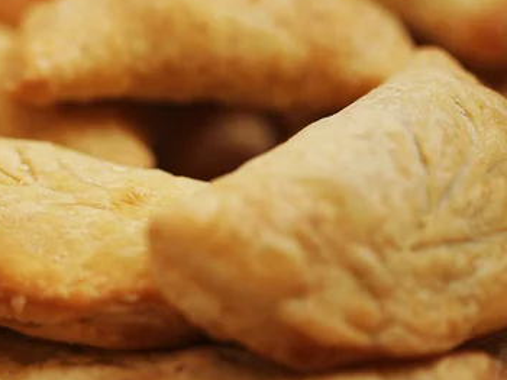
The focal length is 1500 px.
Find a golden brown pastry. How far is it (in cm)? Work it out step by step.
Location: (209, 38)
Opposite edges: (23, 38), (406, 35)
Apparent size = √((406 − 23)² + (38 − 35)²) = 383 px
Physical size ≈ 9.3 cm
Depth = focal length × physical size ÷ apparent size = 1500 × 9.3 ÷ 383 = 36.4 cm
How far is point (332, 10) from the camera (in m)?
0.373
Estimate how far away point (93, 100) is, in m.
0.373
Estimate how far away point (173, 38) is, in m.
0.363
